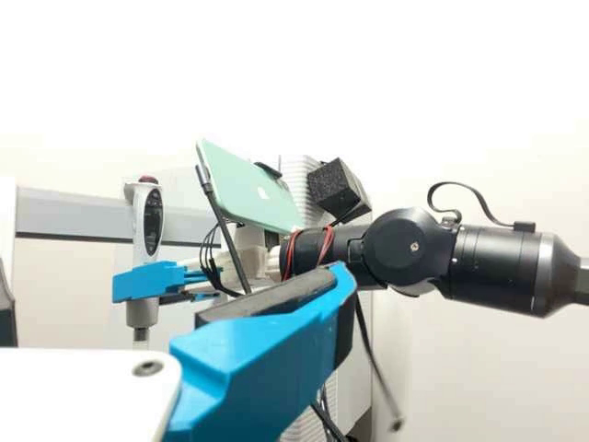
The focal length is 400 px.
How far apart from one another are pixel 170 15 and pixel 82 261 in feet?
2.222

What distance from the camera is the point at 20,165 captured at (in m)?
0.865

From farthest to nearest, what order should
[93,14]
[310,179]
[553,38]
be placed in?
[93,14]
[553,38]
[310,179]

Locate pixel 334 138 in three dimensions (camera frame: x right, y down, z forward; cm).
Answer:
(9.0, -18.8, 90.7)

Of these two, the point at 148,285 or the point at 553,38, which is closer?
the point at 148,285

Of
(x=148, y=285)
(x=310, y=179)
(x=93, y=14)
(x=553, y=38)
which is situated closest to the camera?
(x=148, y=285)

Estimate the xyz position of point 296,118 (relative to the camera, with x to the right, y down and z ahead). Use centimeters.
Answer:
(0.5, -24.6, 95.7)

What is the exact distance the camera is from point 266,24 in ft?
3.328

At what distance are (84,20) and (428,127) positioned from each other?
820 millimetres

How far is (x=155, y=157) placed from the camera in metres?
1.076

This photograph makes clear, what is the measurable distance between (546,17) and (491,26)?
0.089 m

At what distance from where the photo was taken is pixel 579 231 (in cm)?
67.4

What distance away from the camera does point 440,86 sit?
806 mm

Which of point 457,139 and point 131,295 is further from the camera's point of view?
point 457,139

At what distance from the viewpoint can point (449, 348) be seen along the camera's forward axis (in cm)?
75.6

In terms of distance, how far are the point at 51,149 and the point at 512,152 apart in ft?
3.108

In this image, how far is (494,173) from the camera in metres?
0.745

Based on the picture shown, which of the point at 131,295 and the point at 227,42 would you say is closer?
the point at 131,295

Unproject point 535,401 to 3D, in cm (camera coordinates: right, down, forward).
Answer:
(39.9, 30.0, 67.4)

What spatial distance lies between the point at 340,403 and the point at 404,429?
8.35 inches

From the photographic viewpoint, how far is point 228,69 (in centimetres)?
106.5

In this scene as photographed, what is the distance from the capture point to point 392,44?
2.810 ft

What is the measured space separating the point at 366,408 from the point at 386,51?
727 mm
